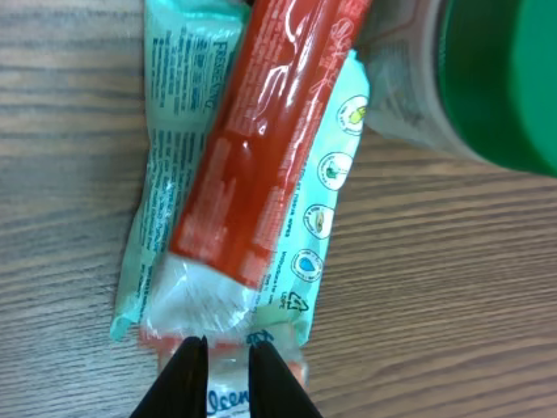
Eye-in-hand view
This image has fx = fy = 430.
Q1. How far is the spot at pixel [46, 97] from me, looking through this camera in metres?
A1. roughly 0.134 metres

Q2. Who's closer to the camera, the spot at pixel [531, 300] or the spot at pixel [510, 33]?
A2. the spot at pixel [510, 33]

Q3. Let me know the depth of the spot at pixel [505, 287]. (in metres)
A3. roughly 0.221 metres

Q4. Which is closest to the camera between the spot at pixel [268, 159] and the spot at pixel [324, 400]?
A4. the spot at pixel [268, 159]

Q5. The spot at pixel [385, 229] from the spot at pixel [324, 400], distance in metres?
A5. roughly 0.089 metres

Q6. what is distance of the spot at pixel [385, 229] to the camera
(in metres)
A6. roughly 0.190 metres

